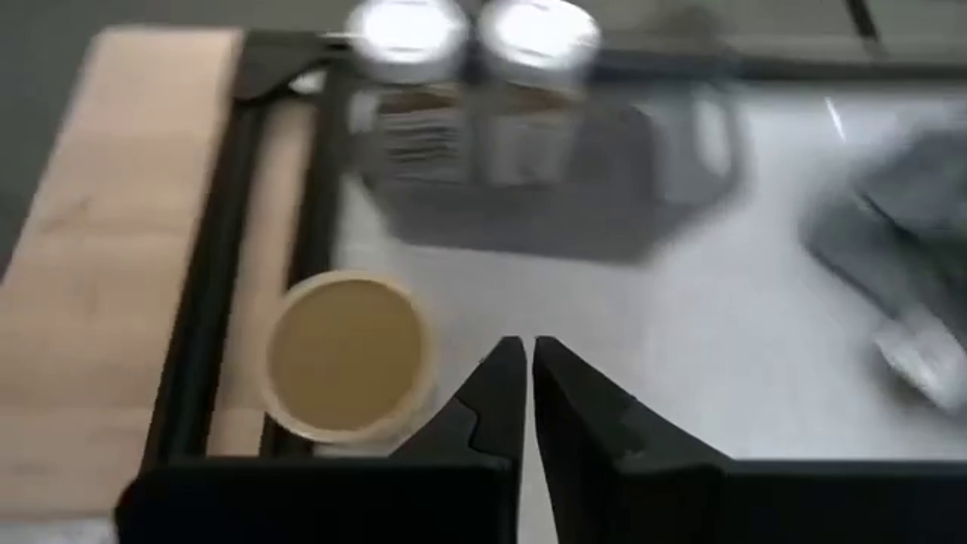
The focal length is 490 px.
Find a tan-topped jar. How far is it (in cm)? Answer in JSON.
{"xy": [346, 355], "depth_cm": 17.5}
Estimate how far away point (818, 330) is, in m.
0.30
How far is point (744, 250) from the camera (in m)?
0.32
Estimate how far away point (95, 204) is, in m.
0.30
